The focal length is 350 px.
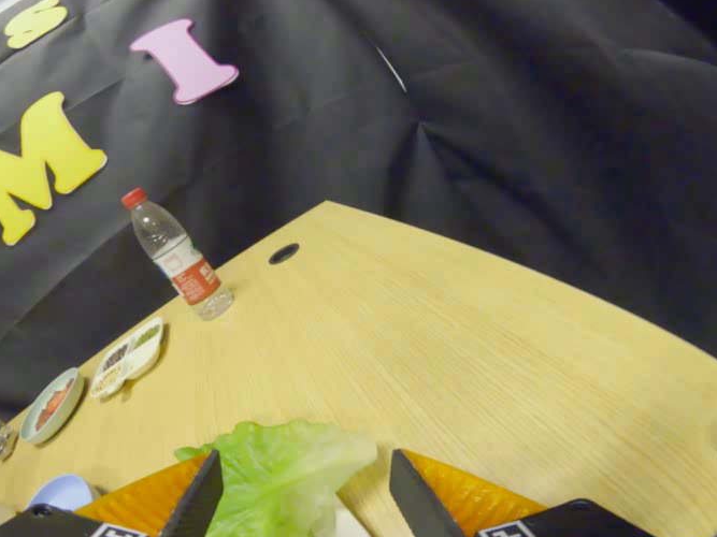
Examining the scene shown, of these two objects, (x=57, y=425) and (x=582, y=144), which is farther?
(x=582, y=144)

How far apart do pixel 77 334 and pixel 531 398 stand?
94.5cm

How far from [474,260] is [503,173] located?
20.68 inches

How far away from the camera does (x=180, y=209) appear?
71.9 cm

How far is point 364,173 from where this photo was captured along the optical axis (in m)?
0.889

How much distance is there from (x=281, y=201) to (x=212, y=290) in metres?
0.437

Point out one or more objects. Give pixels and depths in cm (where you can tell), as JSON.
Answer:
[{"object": "water bottle", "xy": [177, 257]}, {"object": "small round bowl", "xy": [51, 407]}, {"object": "leafy greens", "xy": [273, 490], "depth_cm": 15.4}, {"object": "wooden tabletop", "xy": [478, 361], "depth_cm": 22.2}, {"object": "long dish", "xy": [129, 357], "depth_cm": 44.1}]

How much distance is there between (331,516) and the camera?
0.136 m

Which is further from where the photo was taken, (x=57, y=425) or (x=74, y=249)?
(x=74, y=249)

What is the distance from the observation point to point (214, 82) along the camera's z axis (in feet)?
2.177

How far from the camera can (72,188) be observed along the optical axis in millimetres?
581

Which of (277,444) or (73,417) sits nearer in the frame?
(277,444)

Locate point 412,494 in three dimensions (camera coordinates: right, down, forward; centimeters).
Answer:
(2.3, 9.4, 10.0)

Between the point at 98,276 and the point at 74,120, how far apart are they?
464mm

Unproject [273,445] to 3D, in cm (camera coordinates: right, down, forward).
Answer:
(-5.3, 13.1, 19.2)

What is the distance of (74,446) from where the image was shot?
11.56 inches

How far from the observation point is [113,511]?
5.7cm

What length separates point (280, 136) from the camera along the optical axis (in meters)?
0.778
